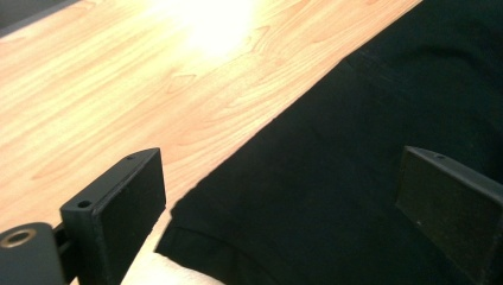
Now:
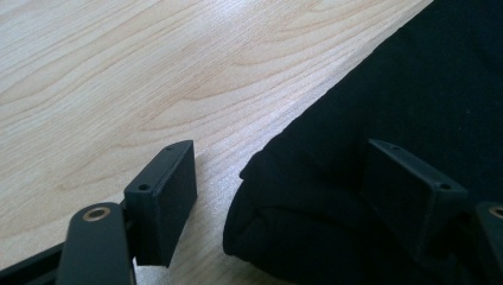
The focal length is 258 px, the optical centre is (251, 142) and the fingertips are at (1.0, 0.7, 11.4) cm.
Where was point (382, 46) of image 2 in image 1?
[262, 131]
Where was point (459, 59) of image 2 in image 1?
[306, 136]
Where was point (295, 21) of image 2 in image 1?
[216, 115]
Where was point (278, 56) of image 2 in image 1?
[204, 138]
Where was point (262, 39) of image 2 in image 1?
[196, 127]
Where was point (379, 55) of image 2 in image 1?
[258, 138]
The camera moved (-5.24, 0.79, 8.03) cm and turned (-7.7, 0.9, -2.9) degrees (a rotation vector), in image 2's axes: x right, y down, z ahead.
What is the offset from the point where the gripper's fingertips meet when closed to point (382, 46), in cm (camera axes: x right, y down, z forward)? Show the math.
Match in image 1: (262, 131)
Lens distortion: small
With the camera's turn undone = (262, 131) rotated by (7.7, -0.9, 2.9) degrees = (260, 96)
Disparity in x = 260 − 382 = -122 px
Pixels from centre = 260 − 251 = 9 px
Depth = (focal length × move right − pixels from centre × move ahead) ÷ disparity = (258 × (-5.24) − 9 × 8.03) ÷ (-122) = (-1351.92 − 72.27) ÷ (-122) = -1424.19 ÷ (-122) = 11.7 cm
Right of the camera = (x − centre x) × depth ÷ focal length = (382 − 251) × 11.7 ÷ 258 = 5.9 cm
Down from the camera = (y − centre y) × depth ÷ focal length = (46 − 142) × 11.7 ÷ 258 = -4.4 cm
Offset = (right, down, depth) − fingertips = (5.9, -4.4, 11.7) − (1.0, 0.7, 11.4) = (4.9, -5.1, 0.3) cm
Would closing now pinch that exact spot? no
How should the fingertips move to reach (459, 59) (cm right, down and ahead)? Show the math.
Match in image 1: (306, 136)
Lens distortion: small
With the camera's turn undone = (306, 136) rotated by (7.7, -0.9, 2.9) degrees = (303, 104)
Disparity in x = 303 − 459 = -156 px
Pixels from centre = 303 − 251 = 52 px
Depth = (focal length × move right − pixels from centre × move ahead) ÷ disparity = (258 × (-5.24) − 52 × 8.03) ÷ (-156) = (-1351.92 − 417.56) ÷ (-156) = -1769.48 ÷ (-156) = 11.3 cm
Right of the camera = (x − centre x) × depth ÷ focal length = (459 − 251) × 11.3 ÷ 258 = 9.1 cm
Down from the camera = (y − centre y) × depth ÷ focal length = (59 − 142) × 11.3 ÷ 258 = -3.6 cm
Offset = (right, down, depth) − fingertips = (9.1, -3.6, 11.3) − (1.0, 0.7, 11.4) = (8.1, -4.3, -0.1) cm
Would closing now pinch that exact spot? no
